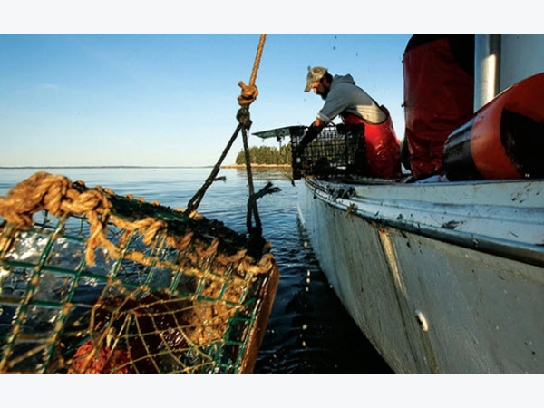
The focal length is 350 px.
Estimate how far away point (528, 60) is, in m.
1.645
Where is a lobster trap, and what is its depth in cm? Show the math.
Pixel: (325, 150)
Edges: (254, 133), (365, 155)
Apparent size = √((365 − 254)² + (155 − 133)²) = 113 px
True size ≈ 93.2 cm
Depth = focal length × true size / apparent size = 350 × 93.2 / 113 = 288.7 cm
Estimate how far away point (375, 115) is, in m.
2.817
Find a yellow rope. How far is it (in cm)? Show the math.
Pixel: (251, 87)
Edges: (244, 105), (264, 34)
Apparent size = √((264 − 244)² + (105 − 34)²) = 74 px
True size ≈ 28.4 cm
Depth = focal length × true size / apparent size = 350 × 28.4 / 74 = 134.3 cm
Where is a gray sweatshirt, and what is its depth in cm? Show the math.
Pixel: (349, 102)
Edges: (327, 95), (384, 113)
Apparent size = √((384 − 327)² + (113 − 95)²) = 60 px
True size ≈ 47.9 cm
Depth = focal length × true size / apparent size = 350 × 47.9 / 60 = 279.4 cm
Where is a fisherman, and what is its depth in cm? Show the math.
Pixel: (435, 95)
Edges: (419, 179), (446, 34)
Apparent size = √((446 − 419)² + (179 − 34)²) = 147 px
True size ≈ 87.1 cm
Depth = focal length × true size / apparent size = 350 × 87.1 / 147 = 207.4 cm
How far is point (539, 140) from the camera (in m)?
1.053
